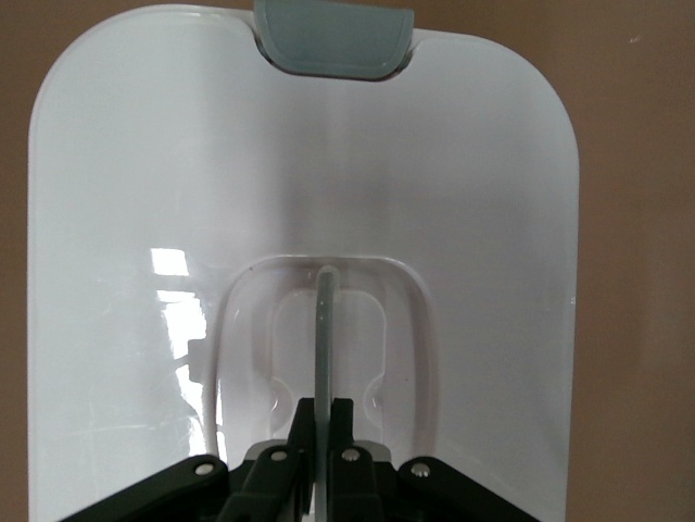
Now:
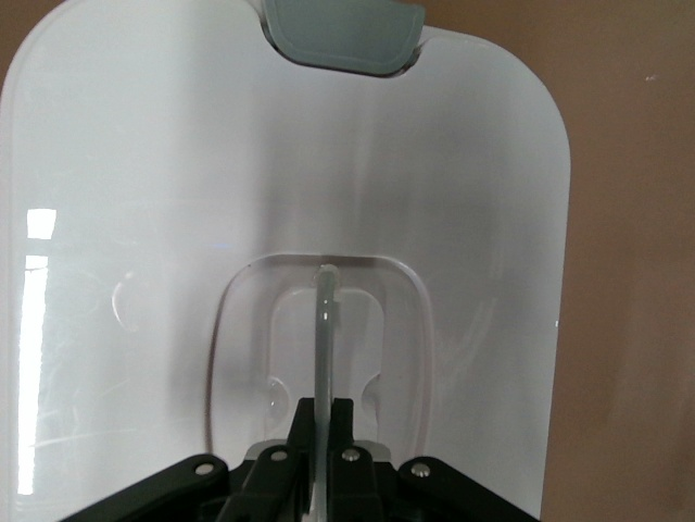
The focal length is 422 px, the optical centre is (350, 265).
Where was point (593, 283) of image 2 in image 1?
[605, 239]
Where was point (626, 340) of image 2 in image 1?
[646, 289]
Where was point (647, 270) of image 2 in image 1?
[658, 220]
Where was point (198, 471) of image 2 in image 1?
on the gripper
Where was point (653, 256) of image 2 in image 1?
[661, 205]
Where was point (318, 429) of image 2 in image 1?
on the gripper
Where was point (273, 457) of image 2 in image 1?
on the gripper
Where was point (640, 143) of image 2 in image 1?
[632, 101]
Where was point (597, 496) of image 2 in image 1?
[639, 439]
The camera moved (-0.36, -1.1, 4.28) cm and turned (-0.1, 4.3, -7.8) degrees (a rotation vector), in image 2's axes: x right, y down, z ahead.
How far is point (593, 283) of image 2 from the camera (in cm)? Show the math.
In image 1: (605, 239)
Lens distortion: small
With the camera's turn undone = (605, 239) rotated by (0.1, -4.3, 7.8) degrees = (565, 271)
Shift in x = 565 - 593 = -28 px
Pixels from centre = 565 - 350 = 215 px
Depth = (focal length × move right - pixels from centre × move ahead) / shift = (422 × (-0.36) - 215 × 4.28) / (-28) = (-151.92 - 920.2) / (-28) = -1072.12 / (-28) = 38.3 cm
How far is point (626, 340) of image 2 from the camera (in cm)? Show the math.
In image 1: (646, 289)
Lens distortion: small
With the camera's turn undone = (646, 289) rotated by (0.1, -4.3, 7.8) degrees = (596, 323)
Shift in x = 596 - 626 = -30 px
Pixels from centre = 596 - 350 = 246 px
Depth = (focal length × move right - pixels from centre × move ahead) / shift = (422 × (-0.36) - 246 × 4.28) / (-30) = (-151.92 - 1052.88) / (-30) = -1204.8 / (-30) = 40.2 cm
